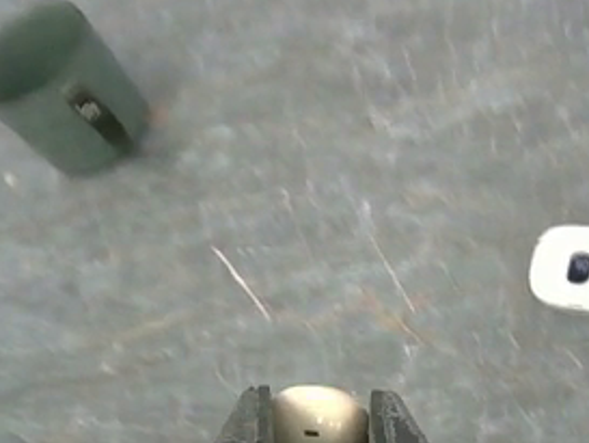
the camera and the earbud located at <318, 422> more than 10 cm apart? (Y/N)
Y.

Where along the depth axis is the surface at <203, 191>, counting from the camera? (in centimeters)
About 57 cm.

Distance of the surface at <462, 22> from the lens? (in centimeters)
About 57 cm.

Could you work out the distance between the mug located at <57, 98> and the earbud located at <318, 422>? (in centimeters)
About 45 cm.

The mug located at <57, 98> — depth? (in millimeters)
About 550 mm.

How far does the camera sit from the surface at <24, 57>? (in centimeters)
About 61 cm.

